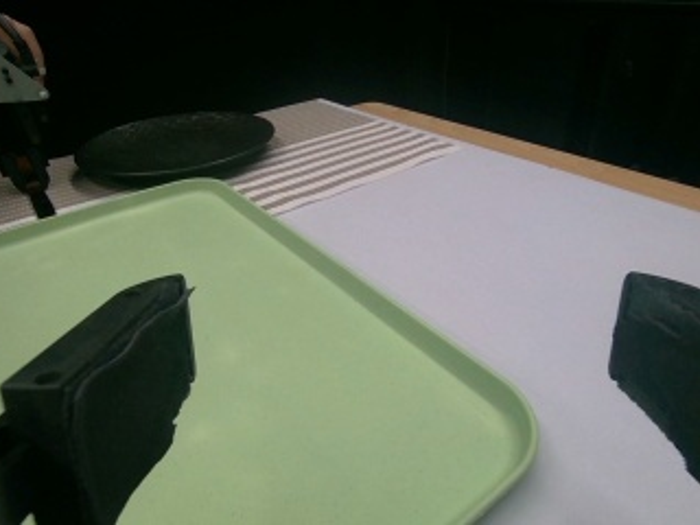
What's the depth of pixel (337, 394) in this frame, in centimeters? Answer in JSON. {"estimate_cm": 22.5}
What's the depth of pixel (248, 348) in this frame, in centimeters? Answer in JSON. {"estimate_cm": 25.5}
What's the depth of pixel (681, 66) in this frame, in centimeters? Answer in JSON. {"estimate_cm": 130.6}
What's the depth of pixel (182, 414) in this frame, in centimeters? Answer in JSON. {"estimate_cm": 21.9}
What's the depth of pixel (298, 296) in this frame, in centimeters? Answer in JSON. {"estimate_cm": 29.3}
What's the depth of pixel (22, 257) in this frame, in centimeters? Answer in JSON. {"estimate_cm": 35.6}
